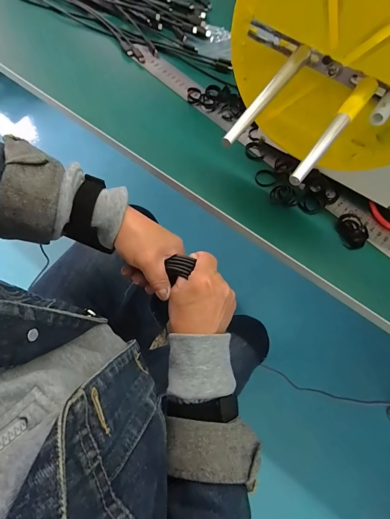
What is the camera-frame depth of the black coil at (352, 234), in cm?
35.4
